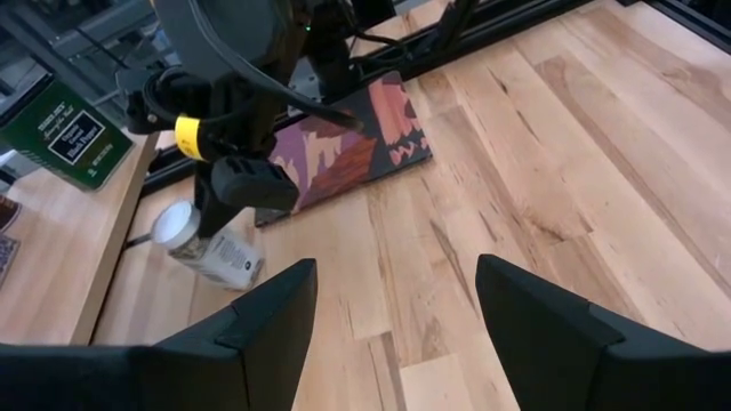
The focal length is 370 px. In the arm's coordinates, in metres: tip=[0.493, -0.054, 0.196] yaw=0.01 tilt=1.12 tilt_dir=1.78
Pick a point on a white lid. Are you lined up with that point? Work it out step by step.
White lid: pixel (176, 224)
Spot straight below the gripper: below the picture
Gap right in the picture: about -0.219 m
Gap up in the picture: about 0.141 m
Picture right, in the arm's axes = (cos(yaw), sin(yaw)) = (cos(0.01), sin(0.01)) = (1.000, 0.010)
Picture up, in the arm's axes = (-sin(yaw), cos(yaw)) = (-0.010, 1.000)
Move = gap right * picture right + gap up * picture up = -0.219 * (1.000, 0.010) + 0.141 * (-0.010, 1.000) = (-0.220, 0.139) m
Target = tip + move = (0.493, -0.054) + (-0.220, 0.139) = (0.273, 0.085) m
Distance to move = sqrt((-0.220)^2 + 0.139^2) = 0.260 m
Lined up (within 0.02 m)? 0.260 >= 0.02, so no
